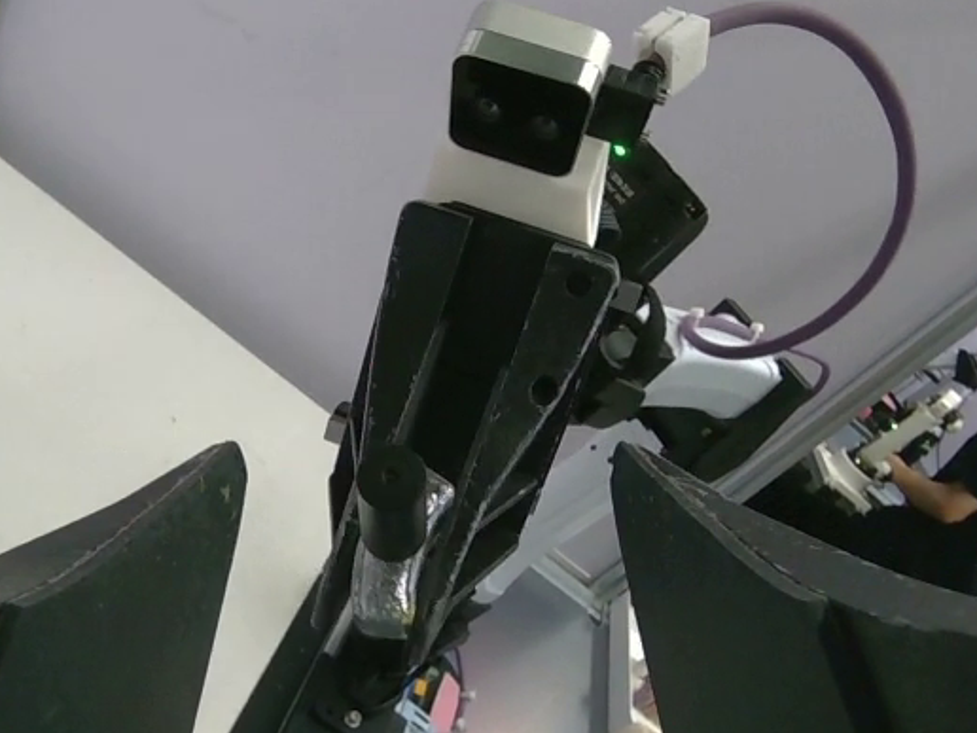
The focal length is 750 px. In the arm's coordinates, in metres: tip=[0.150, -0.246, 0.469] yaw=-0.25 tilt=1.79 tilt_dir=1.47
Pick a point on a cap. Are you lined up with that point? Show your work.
Cap: at (392, 482)
Where the gripper would land, going straight down: (413, 471)
Offset right in the image ≈ -0.003 m
Offset up in the image ≈ -0.003 m
Image right, in the arm's axes = (cos(yaw), sin(yaw)) = (cos(-0.25), sin(-0.25)) = (0.969, -0.247)
Image up, in the arm's axes = (-sin(yaw), cos(yaw)) = (0.247, 0.969)
Move = offset right * image right + offset up * image up = -0.003 * (0.969, -0.247) + (-0.003) * (0.247, 0.969) = (-0.004, -0.002) m
Target = tip + move = (0.150, -0.246) + (-0.004, -0.002) = (0.146, -0.248) m
Length of the move = sqrt((-0.004)^2 + (-0.002)^2) = 0.004 m
Lined up (within 0.02 m)? 0.004 < 0.02, so yes
